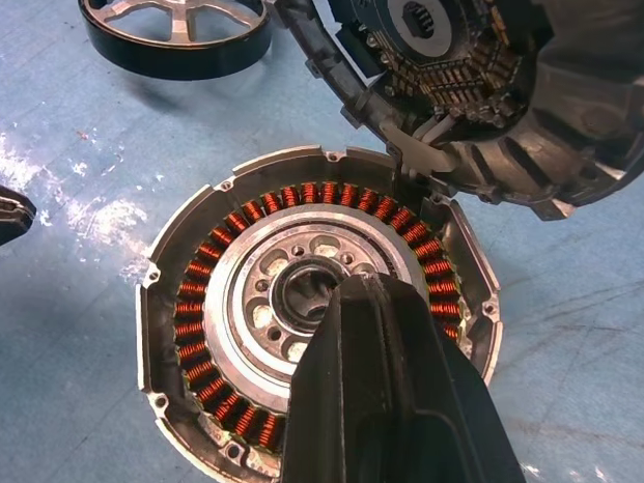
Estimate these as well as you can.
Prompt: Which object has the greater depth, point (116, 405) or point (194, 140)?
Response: point (194, 140)

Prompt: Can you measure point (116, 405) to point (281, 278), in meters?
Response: 0.074

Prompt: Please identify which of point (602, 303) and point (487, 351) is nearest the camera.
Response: point (487, 351)

